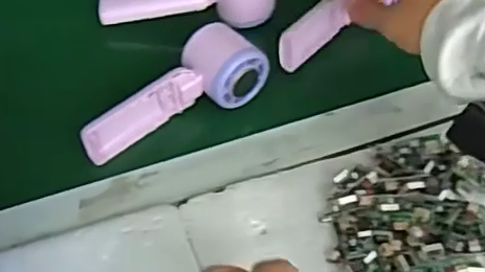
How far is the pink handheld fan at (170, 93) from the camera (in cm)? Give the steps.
Edge pixels: (97, 166), (246, 39)
True size ~ 16.8 cm
Size in the image = sqrt((246 - 97)**2 + (166 - 39)**2) = 196 px
Focal length ~ 620 px
Distance = focal length * true size / size in the image = 620 * 16.8 / 196 = 53.1 cm
